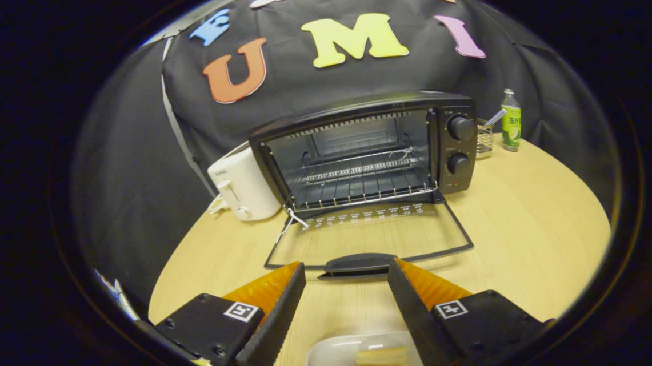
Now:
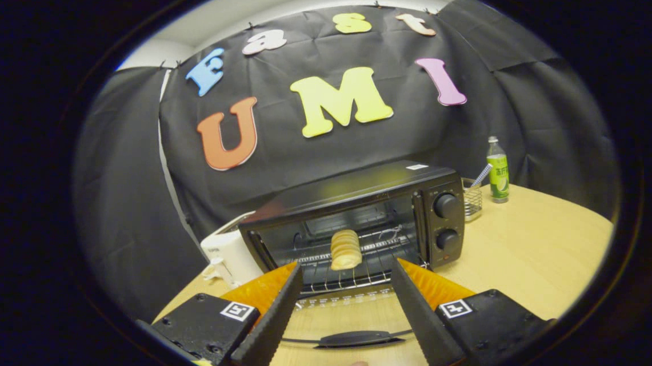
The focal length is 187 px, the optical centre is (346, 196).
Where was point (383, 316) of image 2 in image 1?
[390, 239]
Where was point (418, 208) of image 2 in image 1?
[432, 125]
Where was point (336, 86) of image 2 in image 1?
[350, 26]
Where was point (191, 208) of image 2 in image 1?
[197, 145]
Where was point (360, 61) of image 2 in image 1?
[376, 9]
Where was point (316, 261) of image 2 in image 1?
[325, 179]
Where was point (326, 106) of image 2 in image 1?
[339, 42]
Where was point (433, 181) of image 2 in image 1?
[448, 102]
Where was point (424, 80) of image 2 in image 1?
[442, 31]
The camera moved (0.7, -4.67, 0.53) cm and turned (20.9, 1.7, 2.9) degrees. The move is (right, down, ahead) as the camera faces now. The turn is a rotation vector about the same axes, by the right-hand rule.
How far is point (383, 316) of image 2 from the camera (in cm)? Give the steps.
Same point in image 1: (390, 239)
Lens distortion: too large to triangulate
Depth ≈ 21.0 cm
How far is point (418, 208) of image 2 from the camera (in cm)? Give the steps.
Same point in image 1: (432, 125)
Lens distortion: too large to triangulate
Depth ≈ 23.1 cm
